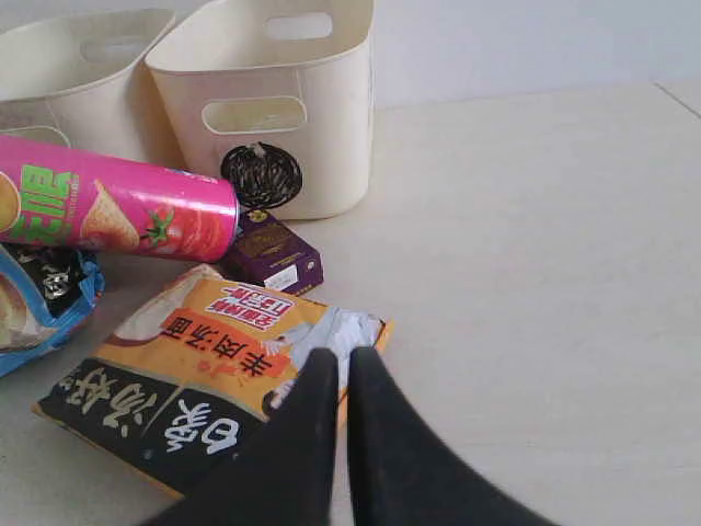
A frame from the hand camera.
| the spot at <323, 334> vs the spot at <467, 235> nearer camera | the spot at <323, 334> |
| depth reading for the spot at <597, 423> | 11.7 inches |
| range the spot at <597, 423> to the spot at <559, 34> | 18.4 inches |
